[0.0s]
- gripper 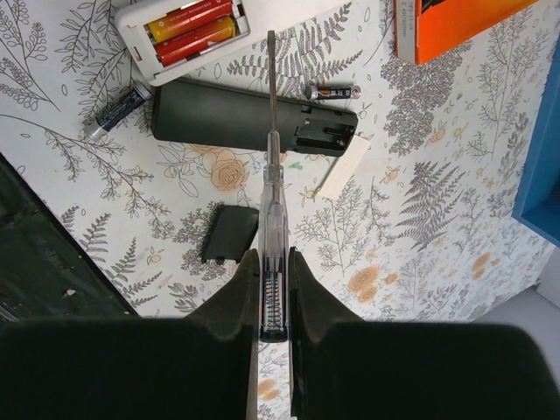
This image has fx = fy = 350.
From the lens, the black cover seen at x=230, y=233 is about 11.1 inches away.
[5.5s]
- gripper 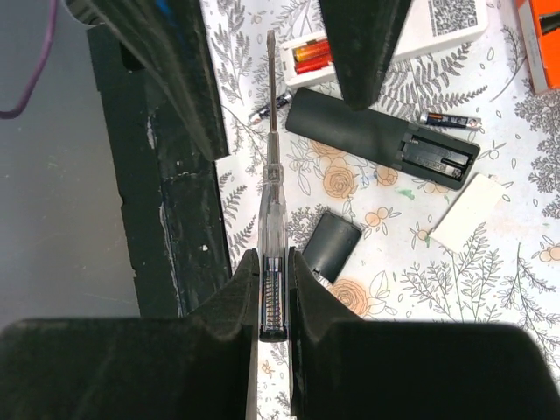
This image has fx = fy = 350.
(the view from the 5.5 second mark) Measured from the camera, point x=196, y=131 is 3.8 inches away.
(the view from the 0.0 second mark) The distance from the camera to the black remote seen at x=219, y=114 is 8.3 inches.
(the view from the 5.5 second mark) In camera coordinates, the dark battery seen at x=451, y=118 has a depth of 10.0 inches.
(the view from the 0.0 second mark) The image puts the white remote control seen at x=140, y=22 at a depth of 6.3 inches.
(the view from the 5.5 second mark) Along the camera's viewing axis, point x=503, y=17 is 9.6 inches out.
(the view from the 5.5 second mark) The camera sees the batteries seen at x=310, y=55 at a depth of 10.6 inches.
